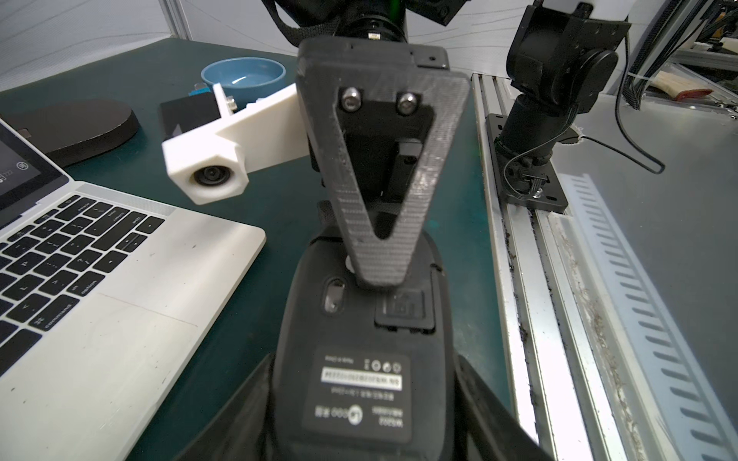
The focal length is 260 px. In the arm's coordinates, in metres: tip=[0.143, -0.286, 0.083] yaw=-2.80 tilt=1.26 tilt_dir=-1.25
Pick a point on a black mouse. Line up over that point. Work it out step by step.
Black mouse: at (359, 359)
Spot straight below the gripper: (365, 369)
Gap right in the picture ≈ -0.003 m
Gap up in the picture ≈ -0.005 m (measured parallel to the ground, though from here the point appears above the landing spot)
Picture right, in the arm's axes = (cos(yaw), sin(yaw)) = (cos(-2.80), sin(-2.80)) = (-0.942, -0.335)
Picture up, in the arm's axes = (-sin(yaw), cos(yaw)) = (0.335, -0.942)
Move = gap right × picture right + gap up × picture up = -0.003 × (-0.942, -0.335) + (-0.005) × (0.335, -0.942) = (0.001, 0.006) m
New position = tip + move = (0.143, -0.286) + (0.001, 0.006) = (0.144, -0.280) m
Distance to move = √(0.001² + 0.006²) = 0.006 m
Already lined up (within 0.02 m)? 0.006 < 0.02, so yes
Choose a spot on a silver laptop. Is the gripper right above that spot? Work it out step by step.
Silver laptop: at (120, 319)
Spot straight below the gripper: (365, 369)
Gap right in the picture ≈ -0.157 m
Gap up in the picture ≈ 0.046 m
Picture right, in the arm's axes = (cos(yaw), sin(yaw)) = (cos(-2.80), sin(-2.80)) = (-0.942, -0.335)
Picture up, in the arm's axes = (-sin(yaw), cos(yaw)) = (0.335, -0.942)
Move = gap right × picture right + gap up × picture up = -0.157 × (-0.942, -0.335) + 0.046 × (0.335, -0.942) = (0.163, 0.009) m
New position = tip + move = (0.143, -0.286) + (0.163, 0.009) = (0.306, -0.277) m
Distance to move = √(0.163² + 0.009²) = 0.163 m
Lined up (within 0.02 m)? 0.163 ≥ 0.02, so no
